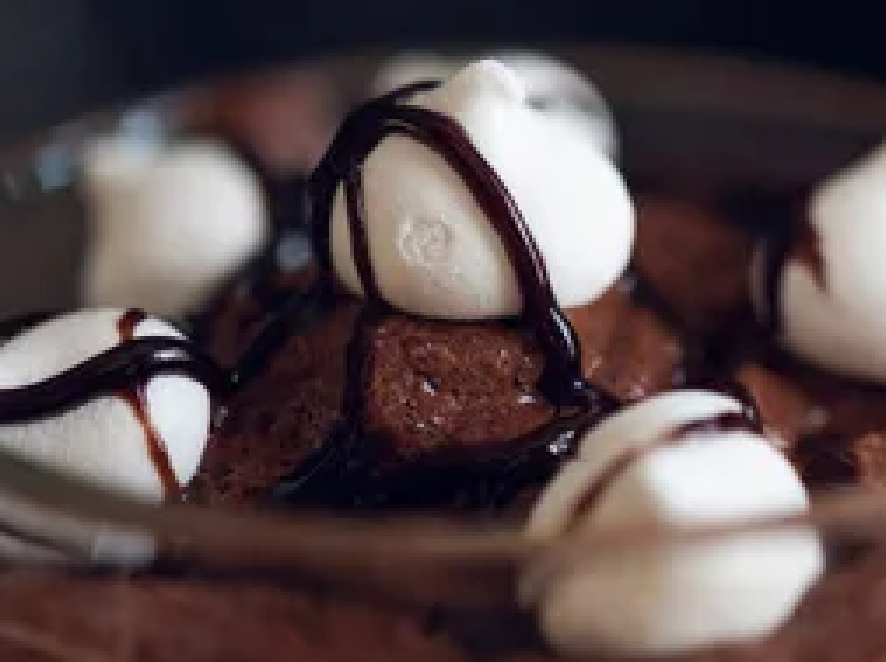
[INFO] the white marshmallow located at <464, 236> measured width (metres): 0.018
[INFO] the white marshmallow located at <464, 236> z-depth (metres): 0.212
